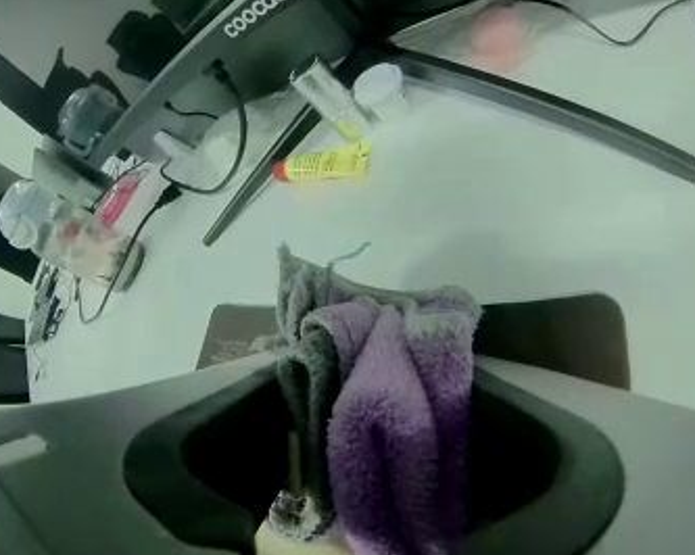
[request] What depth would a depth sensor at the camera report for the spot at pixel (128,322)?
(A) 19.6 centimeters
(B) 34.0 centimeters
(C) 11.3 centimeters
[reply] B
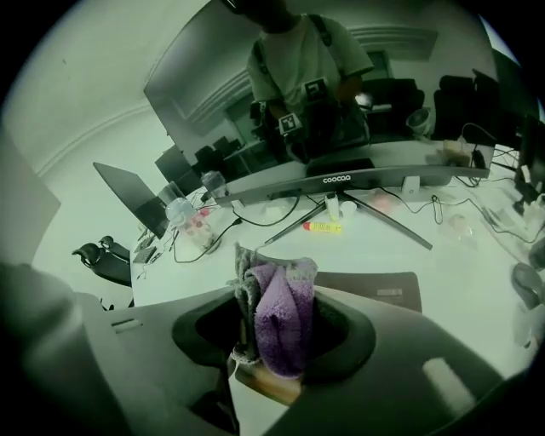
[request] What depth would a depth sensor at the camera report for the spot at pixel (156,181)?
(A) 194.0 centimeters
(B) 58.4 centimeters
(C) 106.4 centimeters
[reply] A
